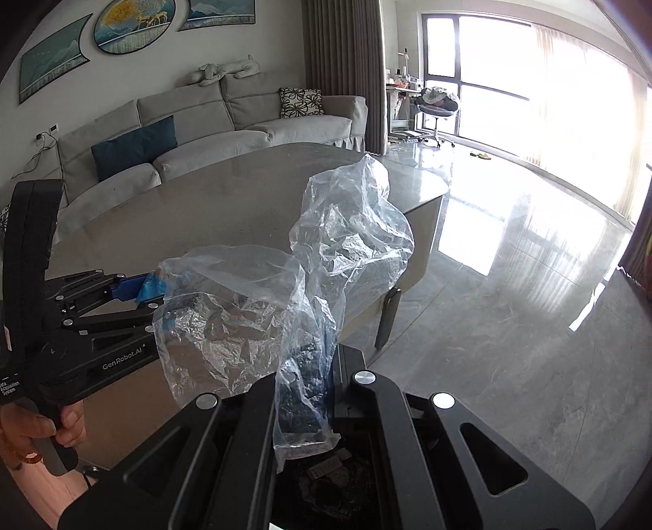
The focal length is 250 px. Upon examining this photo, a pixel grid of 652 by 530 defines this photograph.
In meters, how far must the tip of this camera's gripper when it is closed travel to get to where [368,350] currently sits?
0.59

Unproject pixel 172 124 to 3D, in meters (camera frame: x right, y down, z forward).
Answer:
(-1.072, -1.011, 1.298)

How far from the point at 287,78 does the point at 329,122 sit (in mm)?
900

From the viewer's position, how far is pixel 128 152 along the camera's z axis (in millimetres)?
1133

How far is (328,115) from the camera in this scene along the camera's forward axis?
69.70 inches

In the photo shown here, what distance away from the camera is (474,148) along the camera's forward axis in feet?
9.19

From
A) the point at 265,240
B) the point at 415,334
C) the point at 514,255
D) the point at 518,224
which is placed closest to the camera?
the point at 265,240

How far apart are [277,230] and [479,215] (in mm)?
1388

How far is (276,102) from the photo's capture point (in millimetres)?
1833

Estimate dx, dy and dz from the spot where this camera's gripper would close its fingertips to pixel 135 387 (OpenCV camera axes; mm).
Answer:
(-231, 107, 81)

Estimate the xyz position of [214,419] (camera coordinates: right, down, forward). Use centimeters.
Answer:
(-3.4, 4.6, 6.0)

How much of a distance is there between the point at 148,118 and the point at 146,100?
0.595 feet

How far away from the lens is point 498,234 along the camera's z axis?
1122mm

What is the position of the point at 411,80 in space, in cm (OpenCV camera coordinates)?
(118.0, -256.9, 256.4)

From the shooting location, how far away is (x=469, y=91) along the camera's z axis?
2483 mm

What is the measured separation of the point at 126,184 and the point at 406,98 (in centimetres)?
345.9

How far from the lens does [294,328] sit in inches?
3.77

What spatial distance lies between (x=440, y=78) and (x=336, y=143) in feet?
8.72

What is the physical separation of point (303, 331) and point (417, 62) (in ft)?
14.00

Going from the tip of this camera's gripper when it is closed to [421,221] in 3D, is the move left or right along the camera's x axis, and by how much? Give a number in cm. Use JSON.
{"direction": "right", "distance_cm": 18.5}

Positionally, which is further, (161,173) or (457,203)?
(457,203)

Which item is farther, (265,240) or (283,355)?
(265,240)

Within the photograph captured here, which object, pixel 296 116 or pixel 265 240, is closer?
pixel 265 240

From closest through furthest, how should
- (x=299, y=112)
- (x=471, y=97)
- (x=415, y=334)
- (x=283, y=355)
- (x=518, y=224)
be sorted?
(x=283, y=355), (x=415, y=334), (x=518, y=224), (x=299, y=112), (x=471, y=97)

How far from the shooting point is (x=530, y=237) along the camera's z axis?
3.601ft

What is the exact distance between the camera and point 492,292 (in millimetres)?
805

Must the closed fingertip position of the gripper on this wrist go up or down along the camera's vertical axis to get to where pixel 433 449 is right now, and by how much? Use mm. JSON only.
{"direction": "down", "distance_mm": 18}
